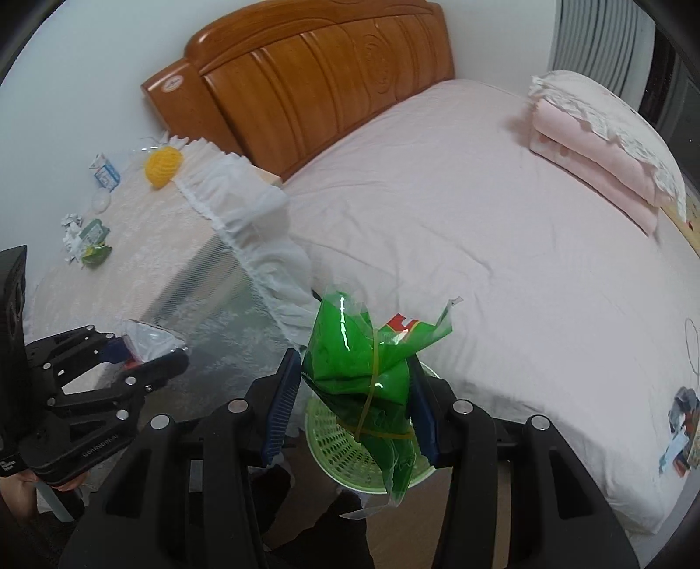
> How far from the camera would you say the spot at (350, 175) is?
75.2 cm
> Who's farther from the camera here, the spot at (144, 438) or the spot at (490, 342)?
the spot at (490, 342)
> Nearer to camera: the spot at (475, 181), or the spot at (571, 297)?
the spot at (571, 297)
